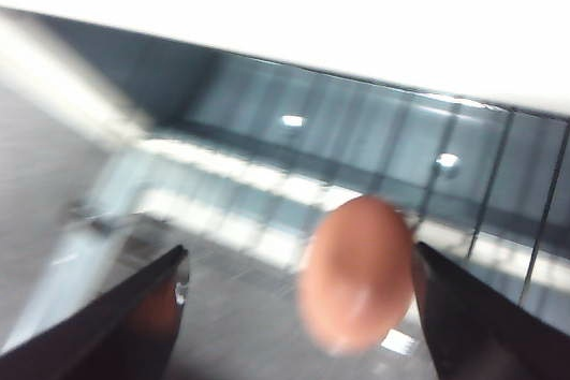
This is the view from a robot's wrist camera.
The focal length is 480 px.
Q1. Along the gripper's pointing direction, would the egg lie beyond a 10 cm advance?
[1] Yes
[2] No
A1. 2

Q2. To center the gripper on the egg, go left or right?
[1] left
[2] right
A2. 2

